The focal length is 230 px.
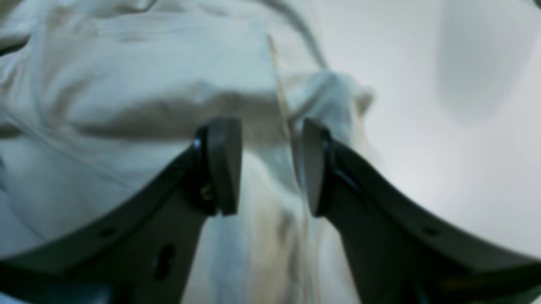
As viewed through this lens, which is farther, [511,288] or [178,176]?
[178,176]

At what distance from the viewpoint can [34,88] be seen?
163 millimetres

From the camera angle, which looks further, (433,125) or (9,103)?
(433,125)

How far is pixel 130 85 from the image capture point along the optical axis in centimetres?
17.1

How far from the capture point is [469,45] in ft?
0.774

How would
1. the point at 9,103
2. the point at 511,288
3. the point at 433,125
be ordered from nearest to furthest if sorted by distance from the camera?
the point at 511,288, the point at 9,103, the point at 433,125

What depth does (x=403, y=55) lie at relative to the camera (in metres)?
0.224

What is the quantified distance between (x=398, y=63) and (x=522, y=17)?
0.562ft

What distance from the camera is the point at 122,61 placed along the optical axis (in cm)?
17.8

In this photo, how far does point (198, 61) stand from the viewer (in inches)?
7.31

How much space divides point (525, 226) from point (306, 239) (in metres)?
0.221

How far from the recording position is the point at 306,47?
210mm

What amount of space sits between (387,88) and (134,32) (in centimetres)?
22.6

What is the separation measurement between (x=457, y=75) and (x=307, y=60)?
0.154m

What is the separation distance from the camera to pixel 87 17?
184 millimetres

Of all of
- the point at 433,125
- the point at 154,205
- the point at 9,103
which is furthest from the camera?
the point at 433,125

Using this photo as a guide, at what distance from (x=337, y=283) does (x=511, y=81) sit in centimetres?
27.2

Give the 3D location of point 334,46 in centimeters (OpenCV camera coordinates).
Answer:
(5.9, -9.8, 21.5)

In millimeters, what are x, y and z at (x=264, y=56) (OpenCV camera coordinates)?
(-6, -81, 195)

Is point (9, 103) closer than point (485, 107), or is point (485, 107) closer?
point (9, 103)

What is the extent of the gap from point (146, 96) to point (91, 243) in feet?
0.460

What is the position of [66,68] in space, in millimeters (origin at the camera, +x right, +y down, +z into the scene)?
(-153, -62, 171)

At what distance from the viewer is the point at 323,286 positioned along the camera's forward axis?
188 mm
